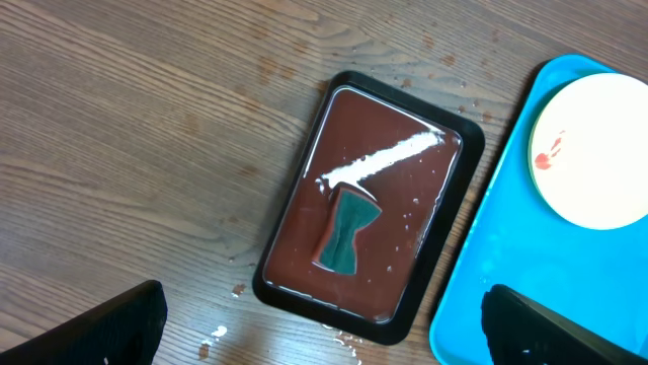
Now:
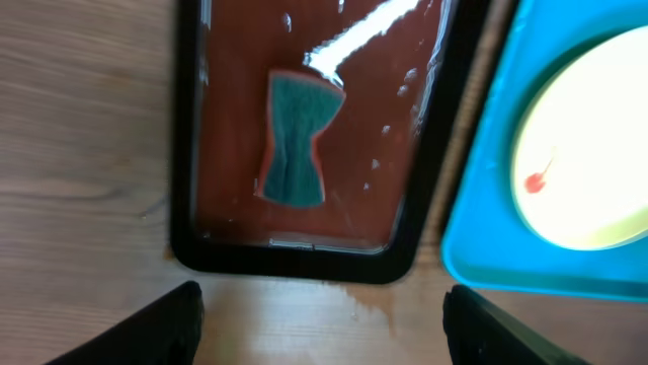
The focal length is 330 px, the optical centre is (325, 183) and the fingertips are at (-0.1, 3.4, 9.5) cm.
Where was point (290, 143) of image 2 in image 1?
[343, 231]
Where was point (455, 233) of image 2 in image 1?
[439, 322]
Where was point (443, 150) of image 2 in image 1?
[437, 257]
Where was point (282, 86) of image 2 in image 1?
[347, 197]
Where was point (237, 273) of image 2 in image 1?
[287, 311]
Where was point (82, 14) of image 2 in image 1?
[245, 136]
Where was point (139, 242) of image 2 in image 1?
[221, 276]
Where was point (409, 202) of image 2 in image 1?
[410, 289]
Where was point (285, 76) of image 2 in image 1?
[349, 192]
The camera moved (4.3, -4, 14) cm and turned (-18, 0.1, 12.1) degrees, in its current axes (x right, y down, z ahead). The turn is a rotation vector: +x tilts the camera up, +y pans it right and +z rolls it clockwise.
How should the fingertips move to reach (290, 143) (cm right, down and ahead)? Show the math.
Match in image 1: (343, 231)
Lens distortion: small
Corrected for the turn = (343, 231) rotated by (18, -0.1, -12.1) degrees = (341, 122)
Parallax in x = 341 - 290 = 51 px
Pixels from centre = 341 - 325 = 16 px
Depth = (focal length * move right - pixels from centre * move ahead) / parallax = (330 * 4.3 - 16 * 14) / 51 = (1419 - 224) / 51 = 1195 / 51 = 23.4 cm
Right of the camera = (x - centre x) * depth / focal length = (290 - 325) * 23.4 / 330 = -2.5 cm
Down from the camera = (y - centre y) * depth / focal length = (143 - 183) * 23.4 / 330 = -2.8 cm
Offset = (right, down, depth) - fingertips = (-2.5, -2.8, 23.4) - (-0.1, 3.4, 9.5) = (-2.4, -6.2, 13.9) cm
Between the fingers? no
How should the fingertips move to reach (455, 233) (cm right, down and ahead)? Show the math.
Match in image 1: (439, 322)
Lens distortion: small
Corrected for the turn = (439, 322) rotated by (18, -0.1, -12.1) degrees = (445, 187)
Parallax in y = 187 - 233 = -46 px
Pixels from centre = 187 - 183 = 4 px
Depth = (focal length * move down - pixels from centre * move ahead) / parallax = (330 * (-4) - 4 * 14) / (-46) = (-1320 - 56) / (-46) = -1376 / (-46) = 29.9 cm
Right of the camera = (x - centre x) * depth / focal length = (455 - 325) * 29.9 / 330 = 11.8 cm
Down from the camera = (y - centre y) * depth / focal length = (233 - 183) * 29.9 / 330 = 4.5 cm
Offset = (right, down, depth) - fingertips = (11.8, 4.5, 29.9) - (-0.1, 3.4, 9.5) = (11.9, 1.1, 20.4) cm
Between the fingers? no
